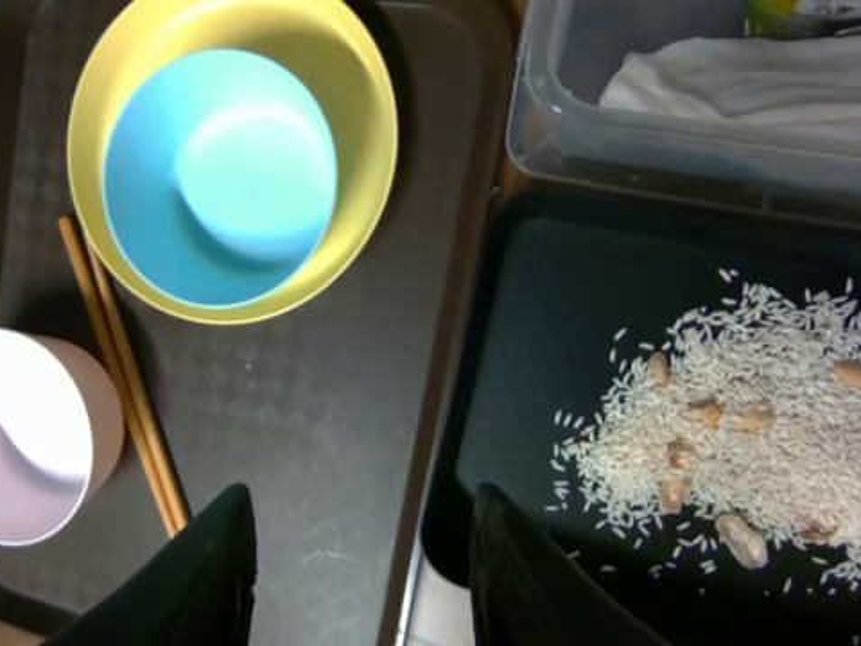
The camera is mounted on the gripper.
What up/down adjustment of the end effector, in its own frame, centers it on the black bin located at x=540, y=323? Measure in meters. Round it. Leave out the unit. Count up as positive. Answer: -0.05
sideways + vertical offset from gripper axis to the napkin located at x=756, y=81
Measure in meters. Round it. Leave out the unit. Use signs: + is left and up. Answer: [-0.17, 0.06]
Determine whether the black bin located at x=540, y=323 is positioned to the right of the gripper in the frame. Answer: yes
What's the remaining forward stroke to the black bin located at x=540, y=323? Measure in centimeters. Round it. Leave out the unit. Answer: 19
